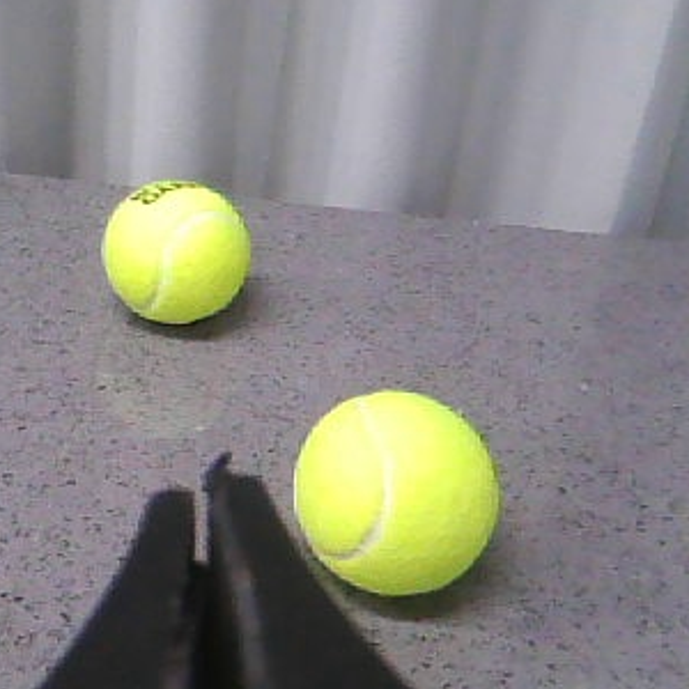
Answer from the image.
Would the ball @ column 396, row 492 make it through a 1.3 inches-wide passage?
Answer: no
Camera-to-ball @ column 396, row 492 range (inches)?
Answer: 13.9
